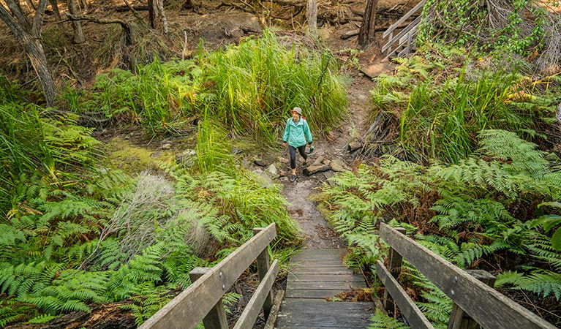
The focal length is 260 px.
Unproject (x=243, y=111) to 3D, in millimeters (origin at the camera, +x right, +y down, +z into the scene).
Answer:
(-967, -1403, 6926)

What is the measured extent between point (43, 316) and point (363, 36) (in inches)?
504

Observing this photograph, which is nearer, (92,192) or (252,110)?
(92,192)

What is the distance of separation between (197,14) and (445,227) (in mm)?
13203

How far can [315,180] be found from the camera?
634cm

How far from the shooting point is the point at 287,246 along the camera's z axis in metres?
4.37

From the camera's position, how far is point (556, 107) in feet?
17.5

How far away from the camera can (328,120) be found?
7.77 m

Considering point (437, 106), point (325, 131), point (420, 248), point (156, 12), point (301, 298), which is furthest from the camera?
point (156, 12)

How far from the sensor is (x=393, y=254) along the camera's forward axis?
2.71 m

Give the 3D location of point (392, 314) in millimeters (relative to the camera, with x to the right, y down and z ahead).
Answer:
(1146, 1532, 2682)

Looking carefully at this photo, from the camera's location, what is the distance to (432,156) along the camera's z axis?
5520mm

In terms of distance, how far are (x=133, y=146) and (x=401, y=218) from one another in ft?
20.0

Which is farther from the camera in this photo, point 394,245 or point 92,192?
point 92,192

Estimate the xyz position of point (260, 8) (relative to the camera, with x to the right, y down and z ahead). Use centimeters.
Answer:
(-101, -767, 1287)

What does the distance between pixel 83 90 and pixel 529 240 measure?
10.2 m

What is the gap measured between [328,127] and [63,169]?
6.15m

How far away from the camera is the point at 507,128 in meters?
5.42

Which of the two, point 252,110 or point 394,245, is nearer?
point 394,245

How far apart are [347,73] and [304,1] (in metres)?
5.65

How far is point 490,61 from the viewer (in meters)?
6.96

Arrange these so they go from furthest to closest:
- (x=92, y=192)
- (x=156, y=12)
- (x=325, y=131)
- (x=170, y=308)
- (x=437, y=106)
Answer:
(x=156, y=12), (x=325, y=131), (x=437, y=106), (x=92, y=192), (x=170, y=308)

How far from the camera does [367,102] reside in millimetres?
8141
